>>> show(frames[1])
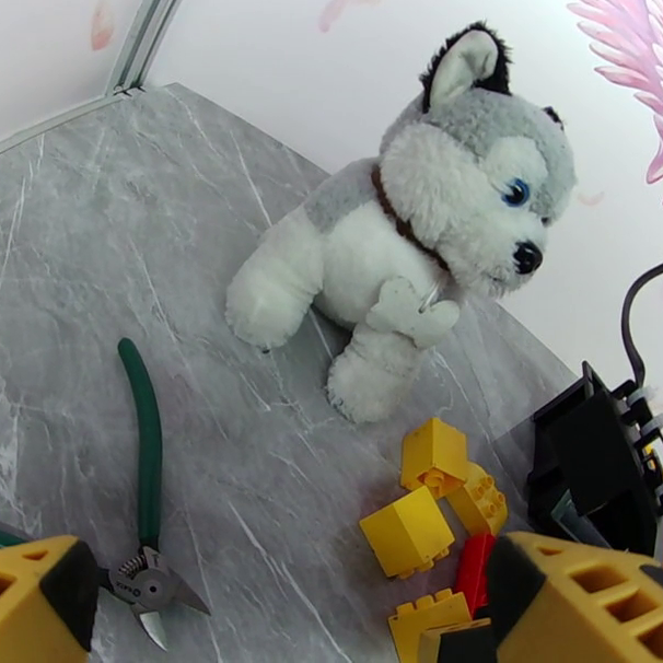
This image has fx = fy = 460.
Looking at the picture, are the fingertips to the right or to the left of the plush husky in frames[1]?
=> left
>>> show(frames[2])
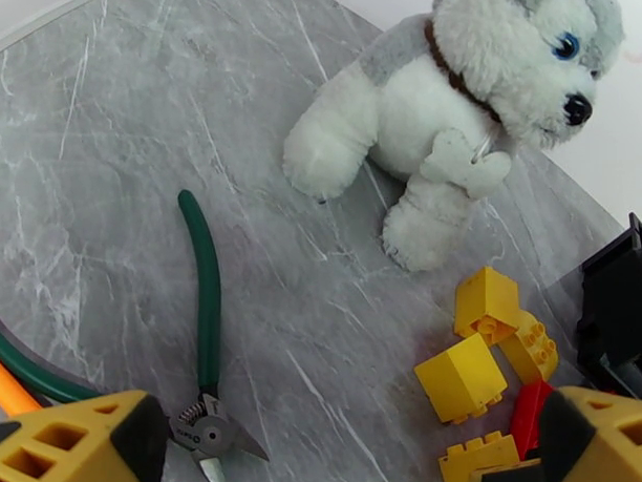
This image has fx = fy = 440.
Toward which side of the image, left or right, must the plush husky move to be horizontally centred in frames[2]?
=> left
